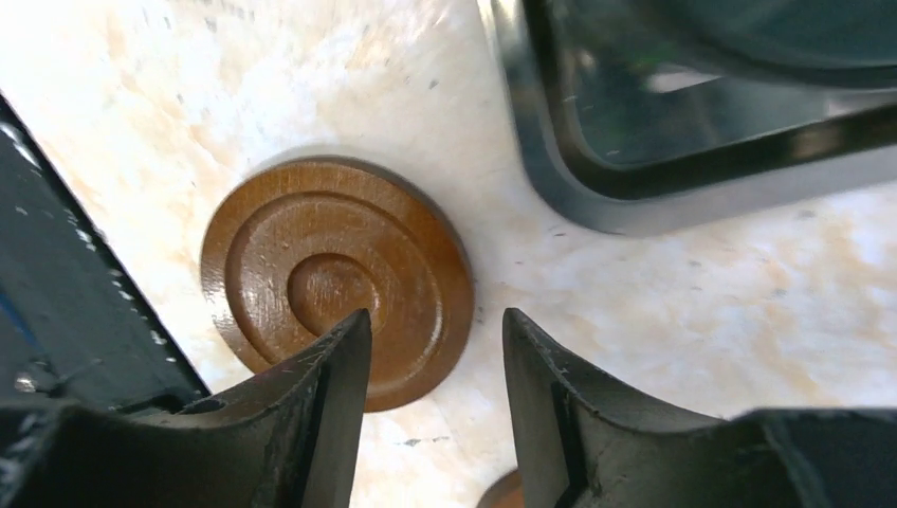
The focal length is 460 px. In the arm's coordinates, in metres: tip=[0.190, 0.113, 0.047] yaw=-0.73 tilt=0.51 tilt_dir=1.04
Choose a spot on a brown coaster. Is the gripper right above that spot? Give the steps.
Brown coaster: pixel (331, 242)
Where the gripper would land: (444, 289)
Error right in the picture ≈ -0.043 m
Error up in the picture ≈ 0.015 m
Picture right, in the arm's axes = (cos(yaw), sin(yaw)) = (cos(-0.73), sin(-0.73)) = (0.745, -0.667)
Picture up, in the arm's axes = (-sin(yaw), cos(yaw)) = (0.667, 0.745)
Move = error right × picture right + error up × picture up = -0.043 × (0.745, -0.667) + 0.015 × (0.667, 0.745) = (-0.022, 0.040) m
Goal = tip + move = (0.190, 0.113) + (-0.022, 0.040) = (0.168, 0.153) m
Distance to move = √((-0.022)² + 0.040²) = 0.046 m
Lined up (within 0.02 m)? 0.046 ≥ 0.02, so no
